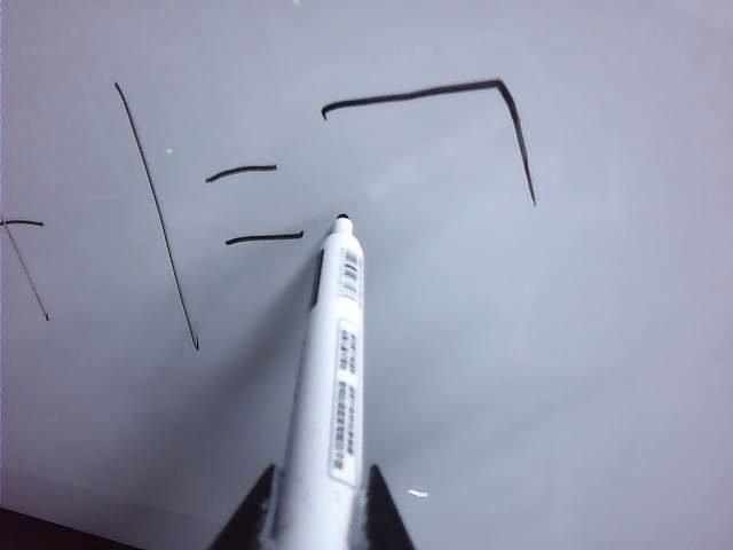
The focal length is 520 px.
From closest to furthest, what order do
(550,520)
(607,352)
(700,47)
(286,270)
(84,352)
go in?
1. (700,47)
2. (607,352)
3. (286,270)
4. (550,520)
5. (84,352)

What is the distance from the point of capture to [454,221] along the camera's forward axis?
183 mm

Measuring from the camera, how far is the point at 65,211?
0.239m

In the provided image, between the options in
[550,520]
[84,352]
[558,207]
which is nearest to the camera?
[558,207]

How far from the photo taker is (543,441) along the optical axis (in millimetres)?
226

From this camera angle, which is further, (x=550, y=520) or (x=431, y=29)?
(x=550, y=520)

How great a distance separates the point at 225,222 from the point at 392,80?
0.092m

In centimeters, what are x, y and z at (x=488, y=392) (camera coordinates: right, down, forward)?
(4.9, 5.0, 22.1)

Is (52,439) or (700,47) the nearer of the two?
(700,47)

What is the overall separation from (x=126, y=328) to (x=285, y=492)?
0.216m

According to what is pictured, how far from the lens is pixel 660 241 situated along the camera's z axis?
0.544ft

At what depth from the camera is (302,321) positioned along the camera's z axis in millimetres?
231

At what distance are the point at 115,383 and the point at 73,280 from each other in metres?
0.071

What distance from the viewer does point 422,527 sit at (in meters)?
0.285

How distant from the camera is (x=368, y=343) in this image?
22.6 cm

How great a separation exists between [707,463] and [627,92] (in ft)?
0.497

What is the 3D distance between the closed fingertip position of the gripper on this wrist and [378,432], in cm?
16.4

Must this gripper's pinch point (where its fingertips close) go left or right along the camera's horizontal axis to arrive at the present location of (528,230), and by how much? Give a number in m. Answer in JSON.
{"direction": "right", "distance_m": 0.062}

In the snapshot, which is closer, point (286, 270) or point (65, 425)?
point (286, 270)

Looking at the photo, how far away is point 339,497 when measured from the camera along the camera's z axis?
3.40 inches

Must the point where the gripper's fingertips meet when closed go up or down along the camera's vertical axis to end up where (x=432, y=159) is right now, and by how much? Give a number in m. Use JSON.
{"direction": "up", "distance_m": 0.075}

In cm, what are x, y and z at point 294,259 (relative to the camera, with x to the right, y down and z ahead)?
(-3.2, -0.6, 21.3)

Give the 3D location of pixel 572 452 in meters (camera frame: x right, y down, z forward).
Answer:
(0.085, 0.076, 0.224)

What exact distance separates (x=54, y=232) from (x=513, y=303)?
8.37 inches

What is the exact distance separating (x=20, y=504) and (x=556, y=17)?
561mm

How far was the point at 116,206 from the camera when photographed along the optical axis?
228mm

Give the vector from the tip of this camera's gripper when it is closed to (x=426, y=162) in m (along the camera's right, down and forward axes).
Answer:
(0.027, -0.075, 0.079)
